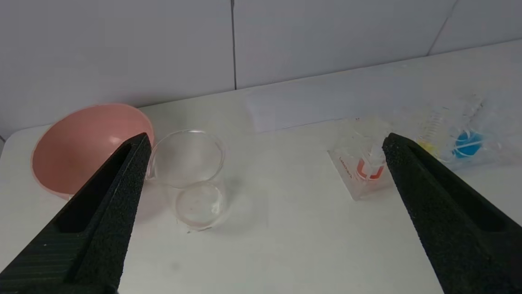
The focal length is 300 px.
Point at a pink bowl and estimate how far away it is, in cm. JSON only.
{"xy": [78, 143], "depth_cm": 42.1}
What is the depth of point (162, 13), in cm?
40.6
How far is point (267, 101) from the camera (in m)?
0.517
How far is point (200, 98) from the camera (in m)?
0.528
